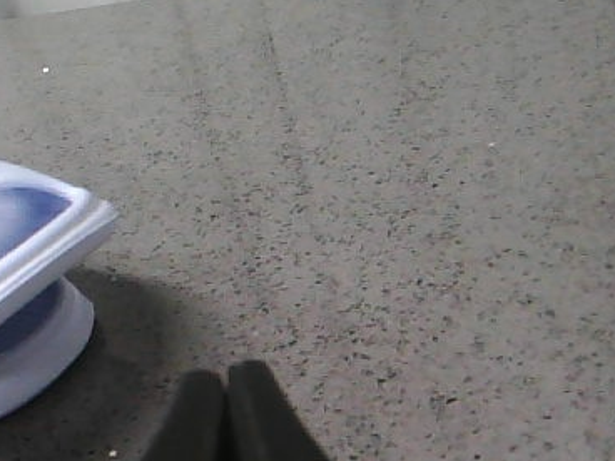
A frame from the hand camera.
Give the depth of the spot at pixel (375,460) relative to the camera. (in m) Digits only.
0.243
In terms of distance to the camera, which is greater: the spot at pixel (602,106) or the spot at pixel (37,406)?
spot at pixel (602,106)
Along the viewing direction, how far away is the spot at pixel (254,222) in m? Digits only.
0.357
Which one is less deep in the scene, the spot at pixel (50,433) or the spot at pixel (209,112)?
spot at pixel (50,433)
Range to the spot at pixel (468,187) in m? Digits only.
0.342
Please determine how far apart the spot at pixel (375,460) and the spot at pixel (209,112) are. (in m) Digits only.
0.265
